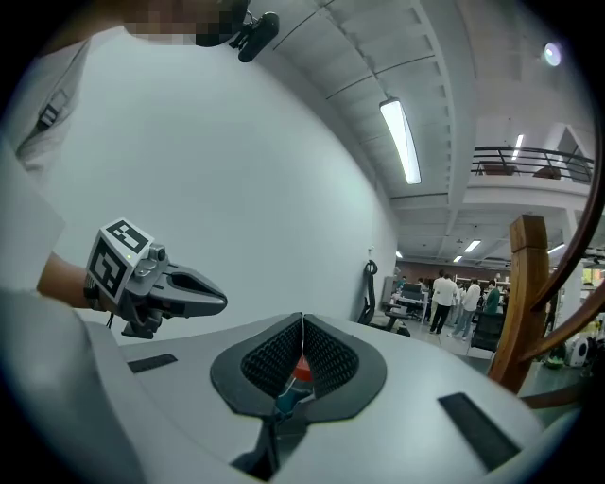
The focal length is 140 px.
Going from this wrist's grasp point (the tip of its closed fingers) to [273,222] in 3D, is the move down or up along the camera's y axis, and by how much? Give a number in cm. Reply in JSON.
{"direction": "up", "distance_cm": 17.2}

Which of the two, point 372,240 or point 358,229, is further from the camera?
point 372,240

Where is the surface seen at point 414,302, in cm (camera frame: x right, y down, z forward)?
(377.6, 202.8, 396.4)

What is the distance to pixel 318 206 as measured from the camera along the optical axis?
1.043 meters

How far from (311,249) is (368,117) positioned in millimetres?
1595

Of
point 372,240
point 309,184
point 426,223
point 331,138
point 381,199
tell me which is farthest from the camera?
point 426,223

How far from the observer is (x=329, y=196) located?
1.139 metres

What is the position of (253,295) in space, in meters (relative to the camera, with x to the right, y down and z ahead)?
(-0.270, 0.277, 0.717)

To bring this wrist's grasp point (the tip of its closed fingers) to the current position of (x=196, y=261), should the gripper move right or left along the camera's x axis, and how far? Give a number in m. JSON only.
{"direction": "left", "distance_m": 0.452}

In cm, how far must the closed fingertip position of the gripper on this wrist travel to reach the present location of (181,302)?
15.0

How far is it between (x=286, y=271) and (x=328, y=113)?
1.512m

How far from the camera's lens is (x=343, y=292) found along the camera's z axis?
4.543ft

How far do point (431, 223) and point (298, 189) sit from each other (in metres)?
3.974

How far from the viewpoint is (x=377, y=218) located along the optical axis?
2.028 metres

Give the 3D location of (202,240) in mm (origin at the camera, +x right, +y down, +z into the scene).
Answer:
(-434, -14, 537)

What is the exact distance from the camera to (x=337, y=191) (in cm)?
122.5

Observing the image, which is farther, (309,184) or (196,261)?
(309,184)

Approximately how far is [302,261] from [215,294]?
0.775 m

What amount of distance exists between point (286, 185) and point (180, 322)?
908mm

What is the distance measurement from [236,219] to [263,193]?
20.6cm

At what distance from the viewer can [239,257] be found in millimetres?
659

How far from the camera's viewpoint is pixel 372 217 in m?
1.880

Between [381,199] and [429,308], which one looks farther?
[429,308]

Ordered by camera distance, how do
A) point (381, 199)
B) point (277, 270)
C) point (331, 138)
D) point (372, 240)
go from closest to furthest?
point (277, 270)
point (331, 138)
point (372, 240)
point (381, 199)

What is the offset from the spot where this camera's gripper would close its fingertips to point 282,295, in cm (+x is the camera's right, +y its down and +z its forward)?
(-12.9, 26.7, 74.3)

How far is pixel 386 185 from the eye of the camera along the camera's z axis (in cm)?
229.5

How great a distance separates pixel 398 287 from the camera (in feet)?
14.674
